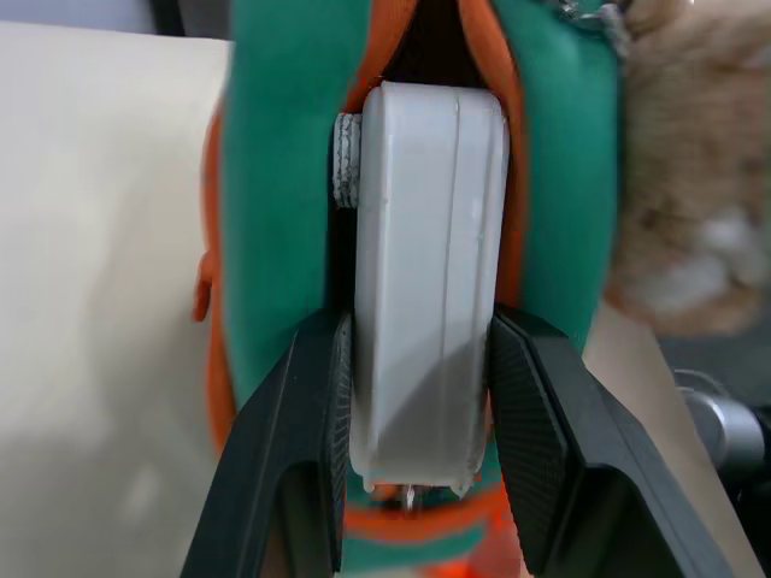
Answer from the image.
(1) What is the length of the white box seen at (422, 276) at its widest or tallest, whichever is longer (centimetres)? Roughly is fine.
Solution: 7 centimetres.
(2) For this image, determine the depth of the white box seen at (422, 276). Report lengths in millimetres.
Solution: 83 millimetres.
